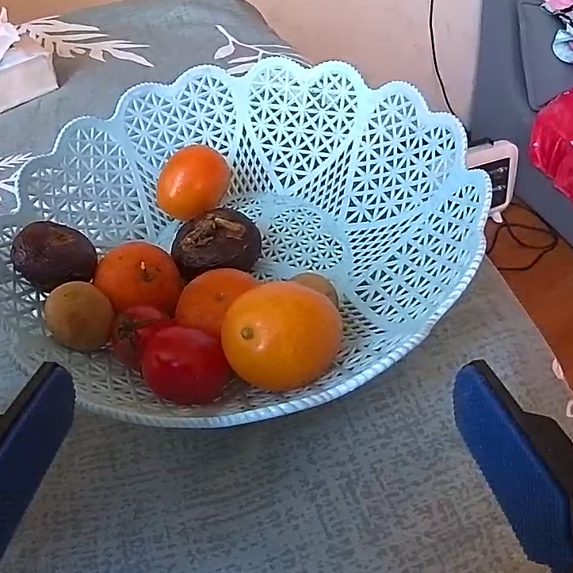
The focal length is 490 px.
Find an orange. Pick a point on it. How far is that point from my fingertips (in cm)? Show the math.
Where the fingertips would meet: pixel (262, 367), depth ≈ 12.9 cm
Orange: pixel (280, 334), depth ≈ 14.3 cm
Forward = object depth - fingertip depth = 14.3 - 12.9 = 1.4 cm
Right of the fingertips ≈ 0.5 cm
Down from the fingertips ≈ -0.7 cm
Distance = √(forward² + right² + down²) = √(1.4² + 0.5² + (-0.7)²) = 1.6 cm
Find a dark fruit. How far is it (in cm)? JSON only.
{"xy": [51, 254], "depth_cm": 18.9}
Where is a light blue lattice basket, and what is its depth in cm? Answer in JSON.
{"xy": [354, 183], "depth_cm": 25.0}
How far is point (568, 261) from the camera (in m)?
1.199
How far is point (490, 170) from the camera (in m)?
1.279
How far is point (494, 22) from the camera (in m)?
1.282
